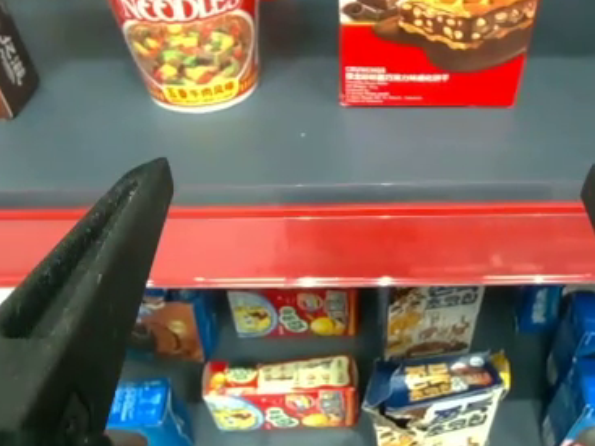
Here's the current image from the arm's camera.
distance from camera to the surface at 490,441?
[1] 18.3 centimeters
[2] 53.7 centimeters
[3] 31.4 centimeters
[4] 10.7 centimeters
2
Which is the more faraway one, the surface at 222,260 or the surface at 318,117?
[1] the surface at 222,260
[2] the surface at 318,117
2
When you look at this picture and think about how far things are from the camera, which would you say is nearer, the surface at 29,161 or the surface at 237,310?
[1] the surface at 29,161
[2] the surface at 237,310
1
